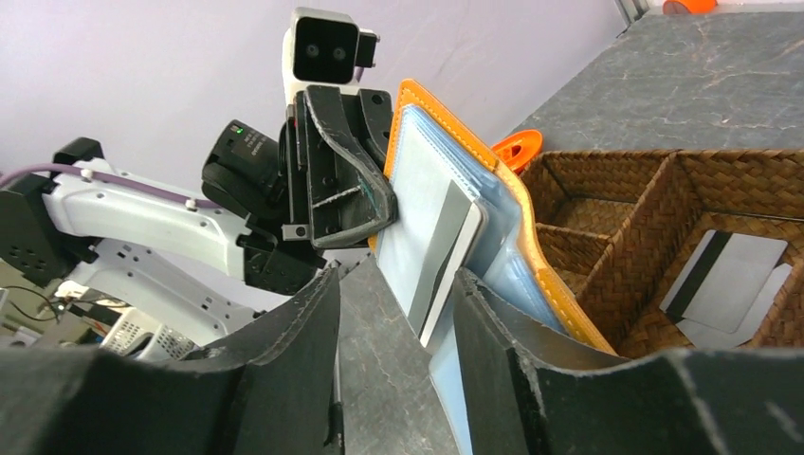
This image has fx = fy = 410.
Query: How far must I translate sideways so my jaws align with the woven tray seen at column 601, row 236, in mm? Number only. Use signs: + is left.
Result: -163
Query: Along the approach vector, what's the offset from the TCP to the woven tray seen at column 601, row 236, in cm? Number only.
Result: 12.0
